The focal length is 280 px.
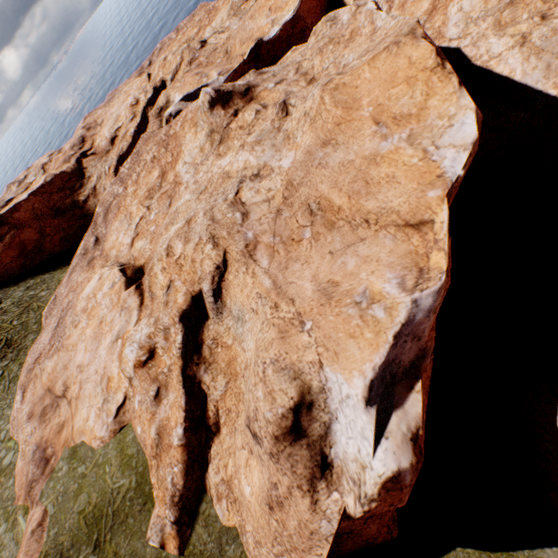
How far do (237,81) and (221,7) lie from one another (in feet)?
133

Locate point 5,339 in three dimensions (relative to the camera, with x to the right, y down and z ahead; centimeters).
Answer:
(-2777, 614, 2895)

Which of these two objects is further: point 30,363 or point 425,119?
point 30,363

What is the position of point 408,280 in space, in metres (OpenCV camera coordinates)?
(5.37, 0.08, 11.72)

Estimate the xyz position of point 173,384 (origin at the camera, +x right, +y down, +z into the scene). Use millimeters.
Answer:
(-5978, 6006, 16147)

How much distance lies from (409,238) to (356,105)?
9378 millimetres

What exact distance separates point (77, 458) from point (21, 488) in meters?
4.03

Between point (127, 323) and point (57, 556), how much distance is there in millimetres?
12812

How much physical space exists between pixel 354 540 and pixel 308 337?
341 inches

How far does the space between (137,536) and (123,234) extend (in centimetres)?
2426

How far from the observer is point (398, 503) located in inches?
383

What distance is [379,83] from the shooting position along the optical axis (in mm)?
16334

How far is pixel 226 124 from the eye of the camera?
26.7 meters

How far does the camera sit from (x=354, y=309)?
11745mm

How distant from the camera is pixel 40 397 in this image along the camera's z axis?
71.6ft

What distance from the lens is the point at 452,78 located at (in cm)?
1428

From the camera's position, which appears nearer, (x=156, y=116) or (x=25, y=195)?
(x=156, y=116)

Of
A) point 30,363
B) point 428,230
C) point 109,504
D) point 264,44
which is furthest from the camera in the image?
point 264,44

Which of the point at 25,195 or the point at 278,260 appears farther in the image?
the point at 25,195

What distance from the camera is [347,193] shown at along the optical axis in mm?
15692

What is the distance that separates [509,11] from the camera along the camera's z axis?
21.7m

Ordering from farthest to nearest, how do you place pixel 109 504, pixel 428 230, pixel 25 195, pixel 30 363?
pixel 25 195 → pixel 30 363 → pixel 109 504 → pixel 428 230

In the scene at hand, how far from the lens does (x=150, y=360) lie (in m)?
17.4
